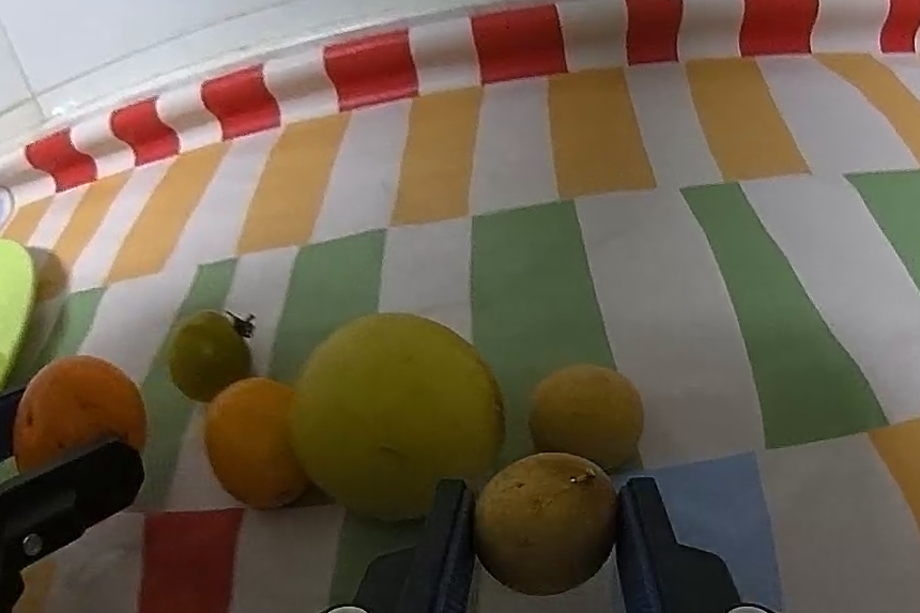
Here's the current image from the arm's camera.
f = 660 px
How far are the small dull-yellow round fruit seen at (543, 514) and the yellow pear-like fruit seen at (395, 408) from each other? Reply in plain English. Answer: The distance is about 4.5 centimeters.
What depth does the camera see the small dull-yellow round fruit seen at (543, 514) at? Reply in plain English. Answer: 10.9 centimeters from the camera.
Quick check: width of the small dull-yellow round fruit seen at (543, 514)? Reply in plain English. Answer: 2.4 centimeters or so.
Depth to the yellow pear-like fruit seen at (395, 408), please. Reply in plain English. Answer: Looks like 13.7 centimeters.
